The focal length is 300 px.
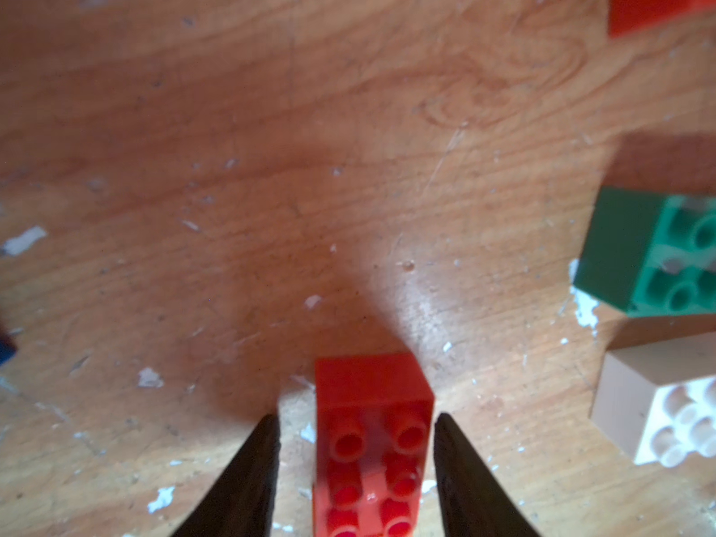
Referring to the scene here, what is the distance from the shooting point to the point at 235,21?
6.2 cm

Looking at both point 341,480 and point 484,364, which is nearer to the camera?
point 341,480

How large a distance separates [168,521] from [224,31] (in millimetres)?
138

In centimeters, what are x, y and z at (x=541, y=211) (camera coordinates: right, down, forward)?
(5.5, -1.6, 9.0)

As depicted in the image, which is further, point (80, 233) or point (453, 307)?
point (453, 307)

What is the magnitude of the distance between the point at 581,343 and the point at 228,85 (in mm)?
134

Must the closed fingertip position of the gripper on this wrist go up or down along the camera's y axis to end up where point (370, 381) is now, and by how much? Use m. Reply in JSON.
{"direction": "up", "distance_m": 0.019}

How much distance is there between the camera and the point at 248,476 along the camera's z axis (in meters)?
0.072

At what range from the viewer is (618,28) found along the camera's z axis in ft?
0.244

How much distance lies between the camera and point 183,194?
71mm

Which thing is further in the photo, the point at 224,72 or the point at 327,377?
the point at 327,377

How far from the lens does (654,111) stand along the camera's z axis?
0.086 m

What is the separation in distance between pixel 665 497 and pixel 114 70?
0.887ft

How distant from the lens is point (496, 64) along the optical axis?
0.074 meters

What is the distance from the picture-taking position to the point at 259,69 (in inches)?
2.59

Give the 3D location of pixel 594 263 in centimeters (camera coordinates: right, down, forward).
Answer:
(7.3, -0.2, 9.4)

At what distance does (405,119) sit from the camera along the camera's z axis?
75 mm

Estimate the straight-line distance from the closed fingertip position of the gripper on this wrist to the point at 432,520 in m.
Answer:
0.066

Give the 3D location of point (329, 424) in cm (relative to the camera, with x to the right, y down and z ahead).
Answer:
(-0.7, 3.8, 7.9)

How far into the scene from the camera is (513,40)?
73 millimetres

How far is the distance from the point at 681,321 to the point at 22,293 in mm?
210

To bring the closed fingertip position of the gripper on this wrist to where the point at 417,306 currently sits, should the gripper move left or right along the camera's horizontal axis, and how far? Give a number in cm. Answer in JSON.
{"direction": "right", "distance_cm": 1.9}

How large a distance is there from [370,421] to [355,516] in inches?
1.22

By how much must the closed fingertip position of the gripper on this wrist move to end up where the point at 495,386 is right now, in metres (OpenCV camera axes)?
(0.050, -0.008, 0.013)

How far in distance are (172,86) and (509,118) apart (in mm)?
82
